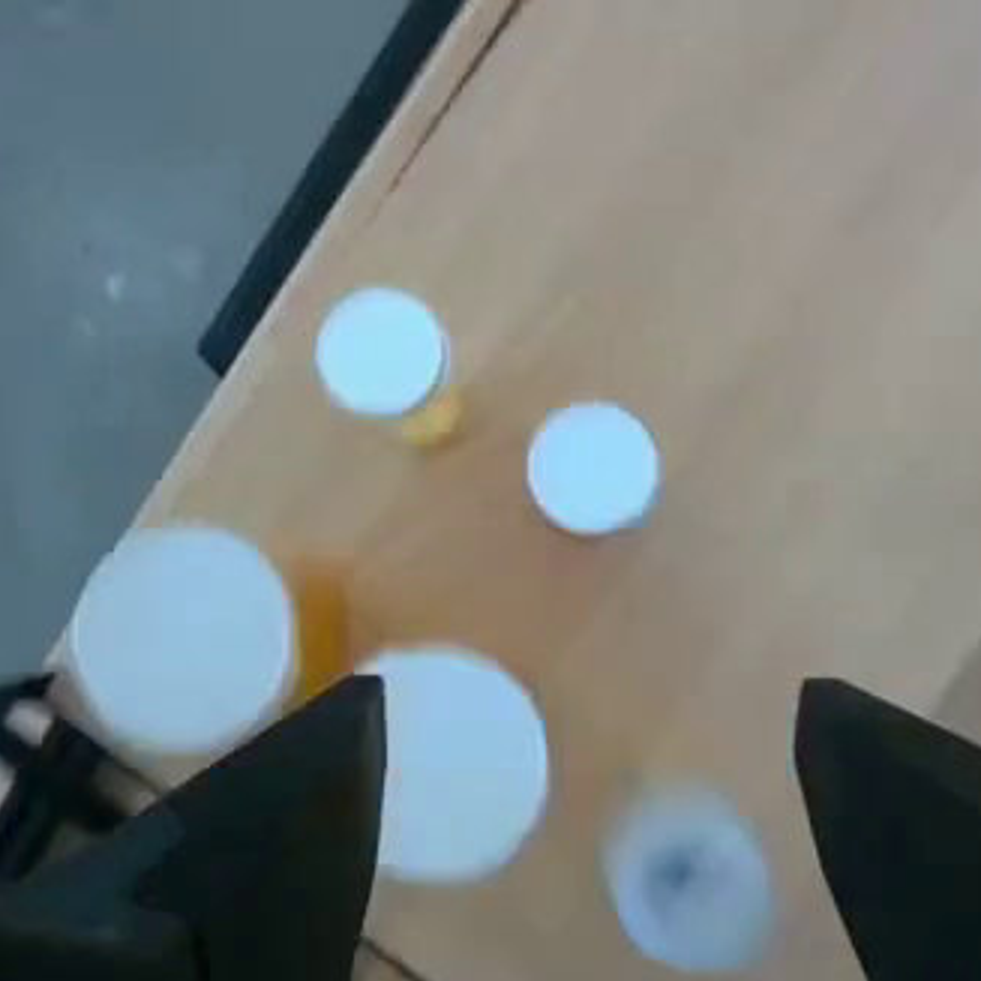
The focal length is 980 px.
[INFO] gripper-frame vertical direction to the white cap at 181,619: down
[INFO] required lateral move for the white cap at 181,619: left
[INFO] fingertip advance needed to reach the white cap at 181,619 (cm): 8.0
